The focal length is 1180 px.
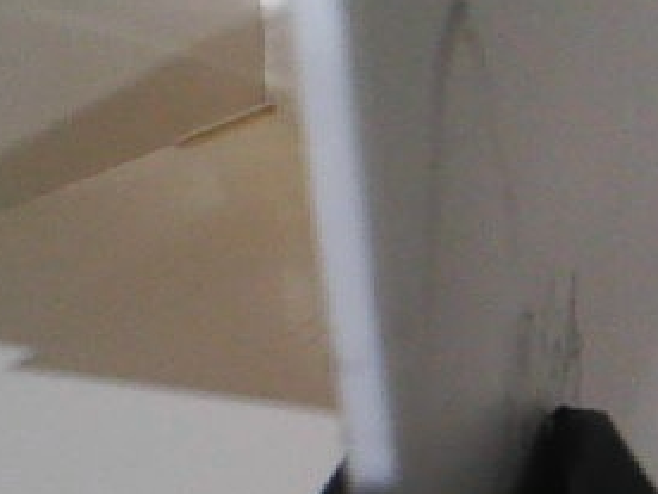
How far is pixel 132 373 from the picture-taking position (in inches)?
15.77

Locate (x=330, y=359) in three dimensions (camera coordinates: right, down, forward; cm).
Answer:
(0.1, 3.7, 38.8)

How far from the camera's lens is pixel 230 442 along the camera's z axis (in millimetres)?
348

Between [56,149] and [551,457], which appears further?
[56,149]

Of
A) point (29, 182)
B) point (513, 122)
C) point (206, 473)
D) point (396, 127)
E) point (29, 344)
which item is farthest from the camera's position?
point (29, 182)

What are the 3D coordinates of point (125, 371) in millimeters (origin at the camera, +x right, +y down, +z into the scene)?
(-66, 40, 401)

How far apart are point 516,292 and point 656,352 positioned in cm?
8.2

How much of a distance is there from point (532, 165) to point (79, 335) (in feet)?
1.058

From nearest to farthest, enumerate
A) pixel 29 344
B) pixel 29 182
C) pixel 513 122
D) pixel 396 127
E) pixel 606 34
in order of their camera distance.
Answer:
1. pixel 396 127
2. pixel 513 122
3. pixel 606 34
4. pixel 29 344
5. pixel 29 182

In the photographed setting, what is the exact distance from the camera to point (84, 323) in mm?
437

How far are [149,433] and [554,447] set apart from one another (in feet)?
0.874

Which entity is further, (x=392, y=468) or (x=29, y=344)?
(x=29, y=344)

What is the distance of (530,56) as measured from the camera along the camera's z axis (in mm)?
122

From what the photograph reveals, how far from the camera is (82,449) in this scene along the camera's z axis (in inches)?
13.81

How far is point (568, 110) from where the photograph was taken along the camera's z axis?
0.139 m

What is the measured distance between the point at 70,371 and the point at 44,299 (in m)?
0.060

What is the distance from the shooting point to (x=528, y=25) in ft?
0.392

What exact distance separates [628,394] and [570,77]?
5.7 centimetres

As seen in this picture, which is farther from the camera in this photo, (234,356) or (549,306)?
(234,356)

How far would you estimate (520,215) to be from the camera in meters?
0.124

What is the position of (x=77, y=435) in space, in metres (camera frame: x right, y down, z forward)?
(-0.072, 0.055, 0.360)

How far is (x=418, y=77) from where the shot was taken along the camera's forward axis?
0.093m
